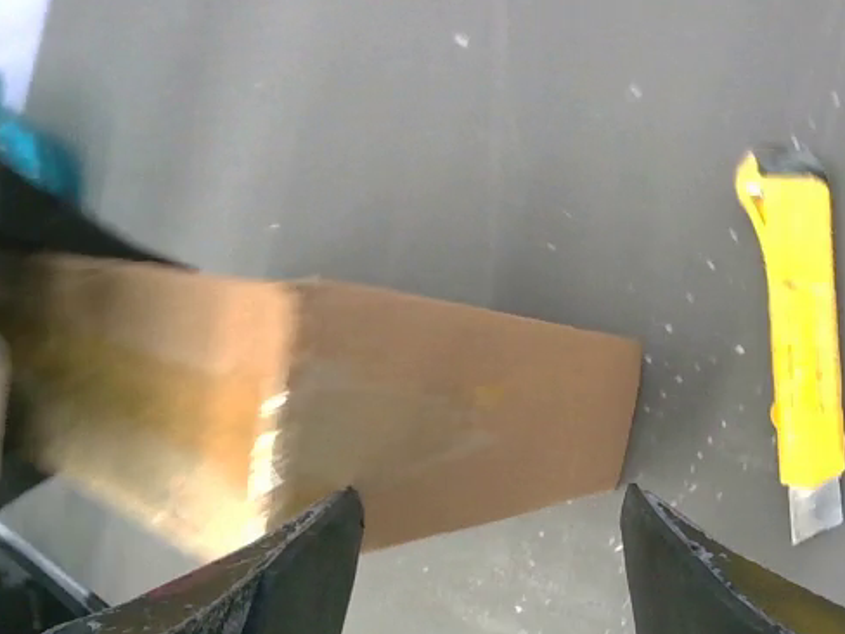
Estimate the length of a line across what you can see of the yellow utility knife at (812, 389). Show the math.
Real size ≈ 14.9 cm
Edge pixels: (776, 148), (833, 527)
Apparent size = √((833 − 776)² + (527 − 148)²) = 383 px
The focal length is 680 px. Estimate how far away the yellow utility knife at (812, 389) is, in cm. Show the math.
Depth = focal length × real size ÷ apparent size = 680 × 14.9 ÷ 383 = 26.5 cm
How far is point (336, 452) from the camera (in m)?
0.156
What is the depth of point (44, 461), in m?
0.187
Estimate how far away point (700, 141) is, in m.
0.288
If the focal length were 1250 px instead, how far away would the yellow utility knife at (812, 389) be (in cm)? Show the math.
Depth = focal length × real size ÷ apparent size = 1250 × 14.9 ÷ 383 = 48.6 cm
